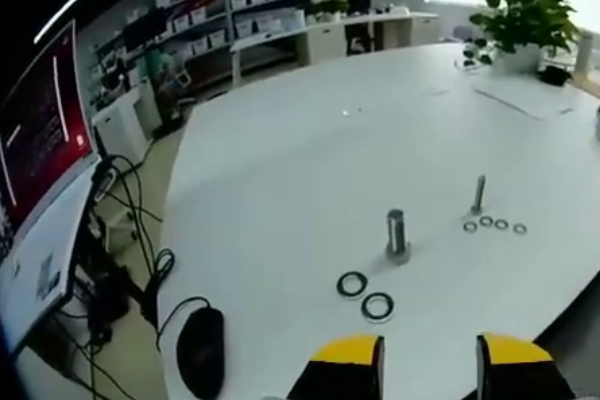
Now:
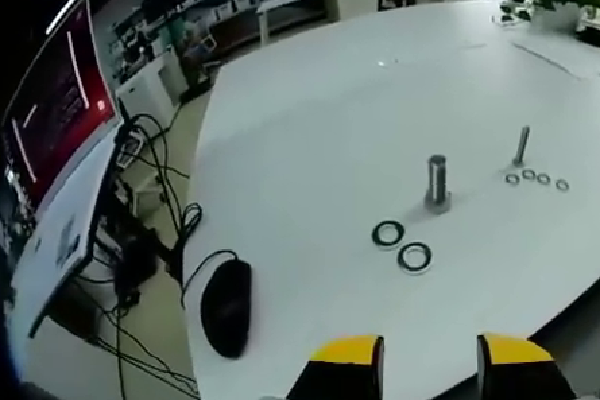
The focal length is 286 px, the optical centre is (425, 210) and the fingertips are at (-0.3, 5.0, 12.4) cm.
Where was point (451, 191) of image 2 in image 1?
[410, 242]
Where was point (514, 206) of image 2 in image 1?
[472, 253]
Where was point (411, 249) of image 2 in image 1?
[374, 298]
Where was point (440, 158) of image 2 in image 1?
[398, 212]
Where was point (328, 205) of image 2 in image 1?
[294, 256]
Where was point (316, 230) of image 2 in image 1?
[283, 281]
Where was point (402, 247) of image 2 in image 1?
[365, 297]
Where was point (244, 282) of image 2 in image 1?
[217, 329]
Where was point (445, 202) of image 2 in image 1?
[405, 252]
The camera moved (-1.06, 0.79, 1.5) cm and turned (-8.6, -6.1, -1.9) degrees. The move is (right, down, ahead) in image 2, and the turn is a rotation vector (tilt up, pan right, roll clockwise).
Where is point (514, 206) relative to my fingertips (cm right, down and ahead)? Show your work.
Same point in image 1: (472, 253)
Lens distortion: too large to triangulate
Estimated depth ~ 32.2 cm
Right of the camera ~ 10.3 cm
Down from the camera ~ -0.5 cm
From the fingertips = (right, down, depth) - fingertips = (10.3, -0.5, 32.2) - (-0.3, 5.0, 12.4) = (10.6, -5.5, 19.8) cm
Would closing now pinch that exact spot? no
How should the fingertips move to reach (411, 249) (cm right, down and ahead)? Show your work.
Same point in image 1: (374, 298)
Lens distortion: small
With the camera's turn undone = (374, 298) rotated by (8.6, 6.1, 1.9) degrees = (404, 251)
Disparity in x = 404 - 411 = -7 px, too small to triangulate
Estimated depth ~ 29.2 cm
Right of the camera = (x - centre x) * depth / focal length = (411 - 425) * 29.2 / 286 = -1.4 cm
Down from the camera = (y - centre y) * depth / focal length = (249 - 210) * 29.2 / 286 = 4.0 cm
From the fingertips = (right, down, depth) - fingertips = (-1.4, 4.0, 29.2) - (-0.3, 5.0, 12.4) = (-1.1, -1.0, 16.8) cm
Would closing now pinch that exact spot? no
